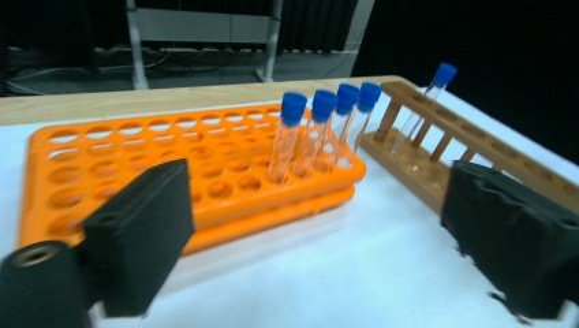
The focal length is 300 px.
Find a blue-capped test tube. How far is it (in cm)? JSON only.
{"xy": [324, 101], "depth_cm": 19.6}
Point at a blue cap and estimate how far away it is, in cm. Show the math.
Location: (294, 100)
Endpoints: (289, 126), (295, 94)
Size in the image = sqrt((295 - 289)^2 + (126 - 94)^2) = 33 px
Actual size ≈ 2.1 cm
Depth = focal length * actual size / size in the image = 300 * 2.1 / 33 = 19.1 cm
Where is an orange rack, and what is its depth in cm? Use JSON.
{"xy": [89, 156], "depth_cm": 21.0}
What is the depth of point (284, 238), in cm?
24.7
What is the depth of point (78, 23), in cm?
128.3
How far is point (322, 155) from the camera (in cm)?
23.9
